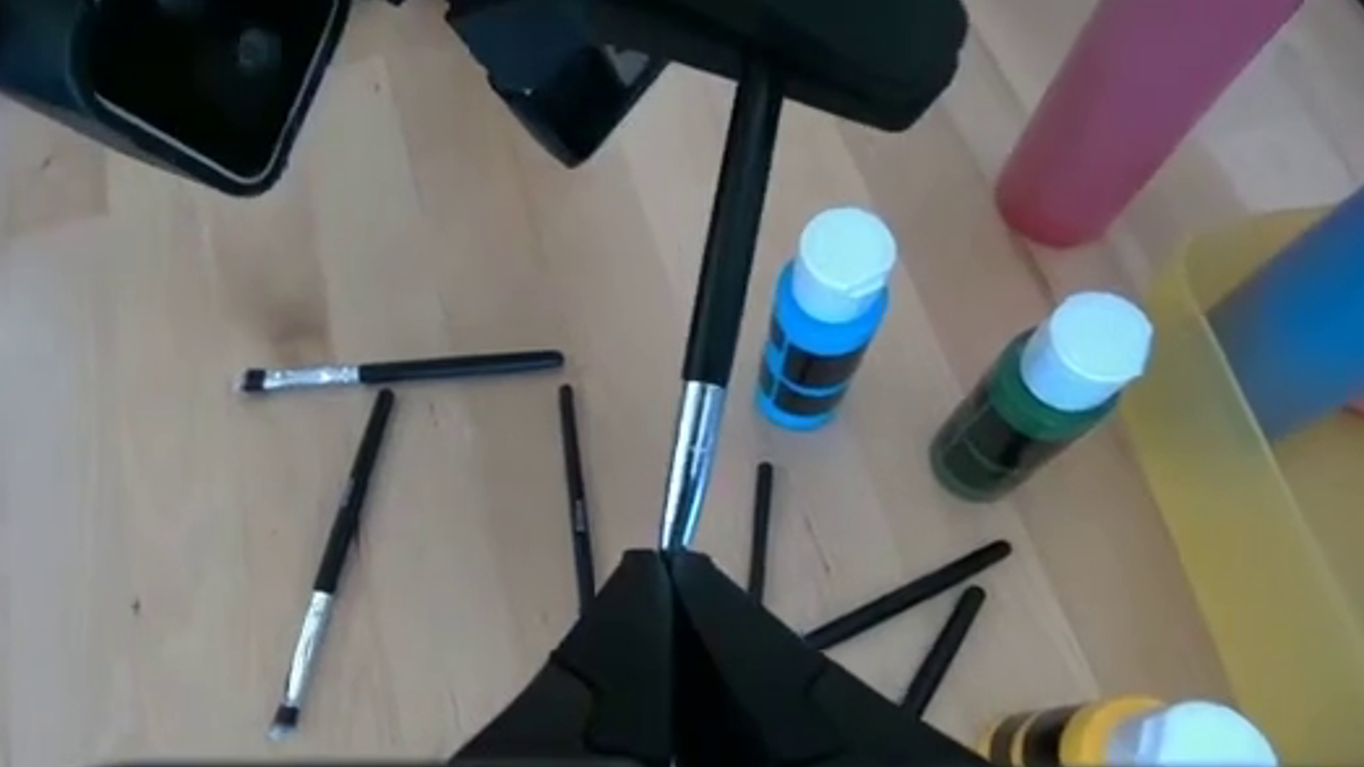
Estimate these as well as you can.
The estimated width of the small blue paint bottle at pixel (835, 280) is 3cm.
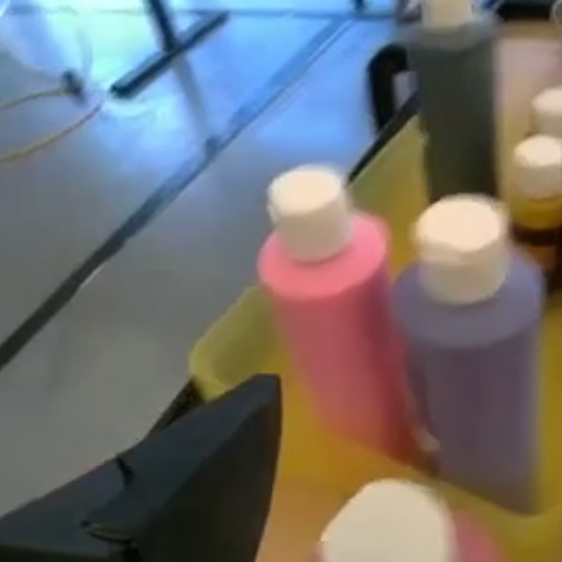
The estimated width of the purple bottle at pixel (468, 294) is 4cm.
